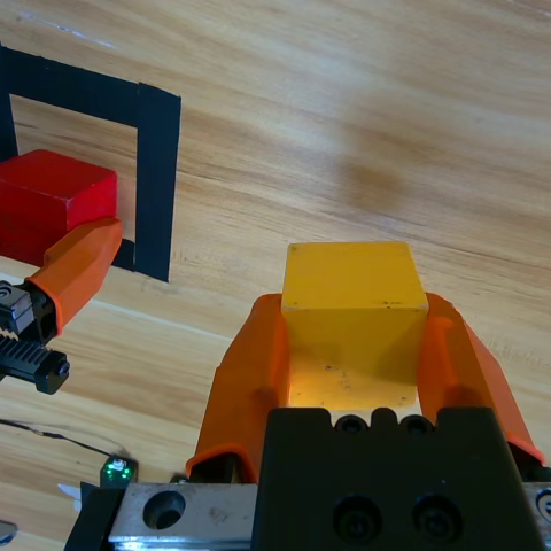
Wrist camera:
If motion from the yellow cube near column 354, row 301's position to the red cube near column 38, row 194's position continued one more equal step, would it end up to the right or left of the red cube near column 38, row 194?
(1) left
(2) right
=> 1
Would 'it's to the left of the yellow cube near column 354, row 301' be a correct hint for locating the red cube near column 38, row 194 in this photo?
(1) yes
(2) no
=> 1
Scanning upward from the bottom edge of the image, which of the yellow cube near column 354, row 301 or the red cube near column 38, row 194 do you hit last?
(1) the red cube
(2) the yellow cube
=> 1
